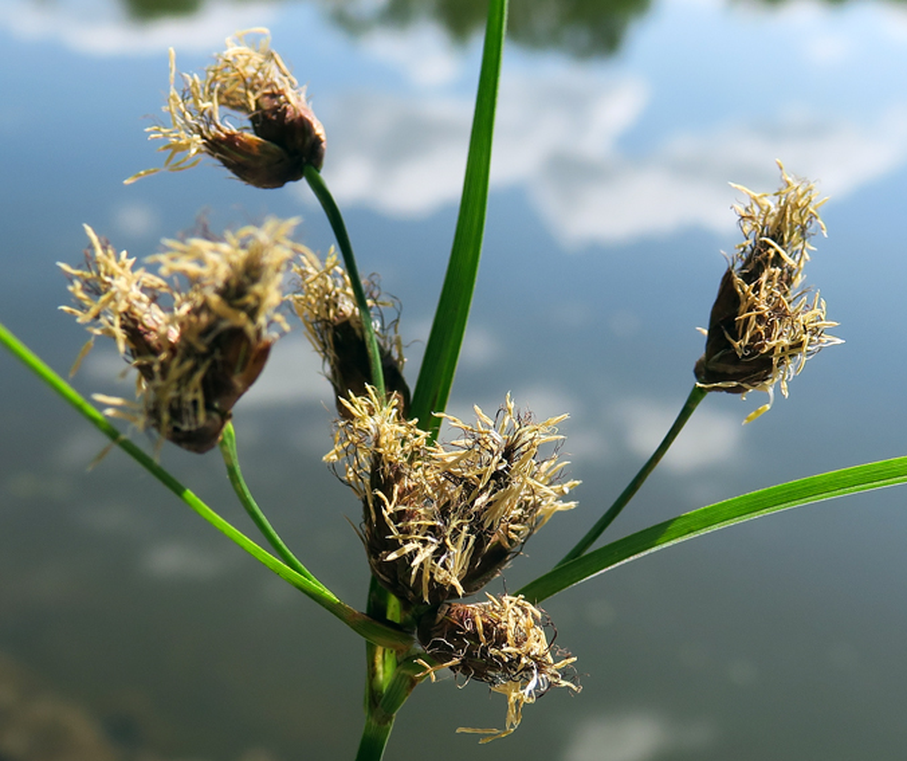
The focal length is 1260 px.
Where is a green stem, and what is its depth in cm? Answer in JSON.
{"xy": [352, 271], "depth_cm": 9.7}
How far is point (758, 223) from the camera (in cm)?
10.0
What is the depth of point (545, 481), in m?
0.09
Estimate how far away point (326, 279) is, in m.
0.10
